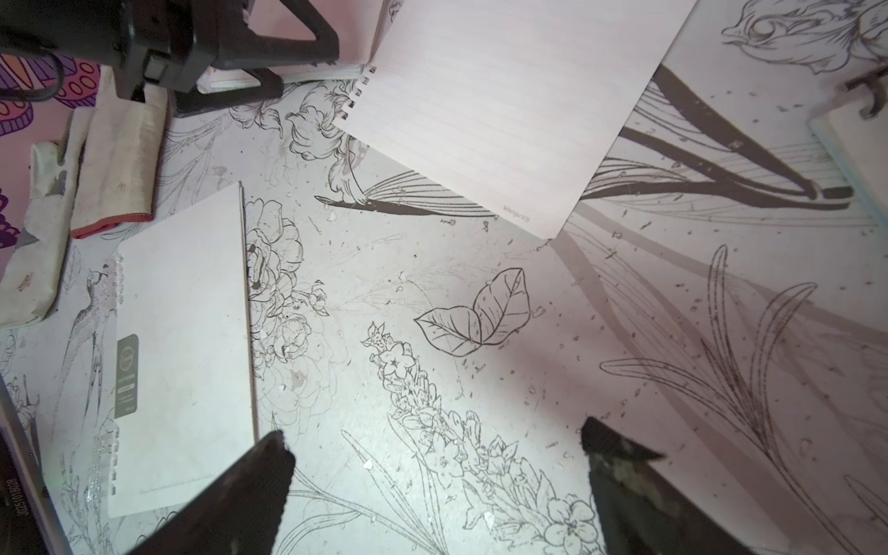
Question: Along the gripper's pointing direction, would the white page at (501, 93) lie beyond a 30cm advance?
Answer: no

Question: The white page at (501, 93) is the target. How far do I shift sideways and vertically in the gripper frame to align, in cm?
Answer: It's 3.7cm to the right and 9.4cm up.

